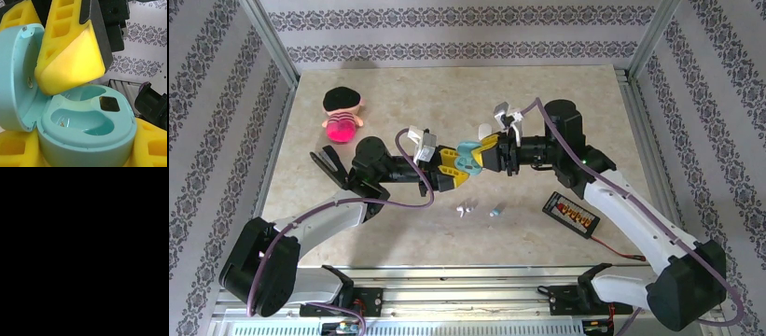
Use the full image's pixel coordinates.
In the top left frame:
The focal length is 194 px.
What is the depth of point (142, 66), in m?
0.758
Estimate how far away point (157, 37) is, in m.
0.716
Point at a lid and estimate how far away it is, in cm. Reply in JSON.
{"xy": [9, 83], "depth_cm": 5.9}
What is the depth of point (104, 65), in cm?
10.9
